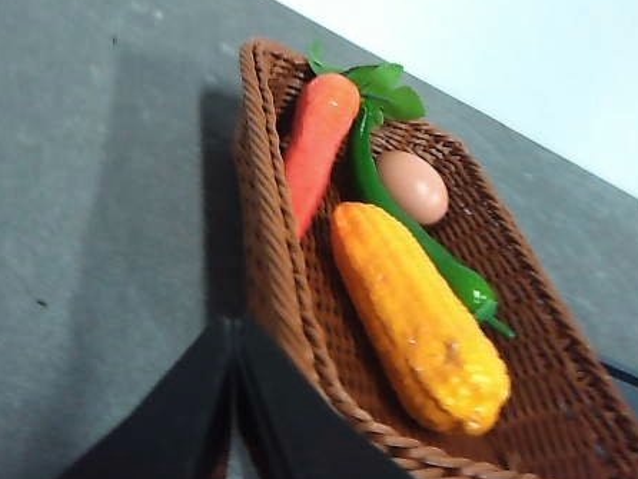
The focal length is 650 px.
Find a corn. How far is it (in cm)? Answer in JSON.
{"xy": [447, 372], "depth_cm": 27.9}
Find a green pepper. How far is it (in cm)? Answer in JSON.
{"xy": [462, 279], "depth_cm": 36.8}
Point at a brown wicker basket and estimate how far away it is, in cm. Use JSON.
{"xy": [568, 451], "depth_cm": 30.8}
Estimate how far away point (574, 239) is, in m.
0.668
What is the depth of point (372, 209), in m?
0.364
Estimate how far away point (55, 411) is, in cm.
23.3
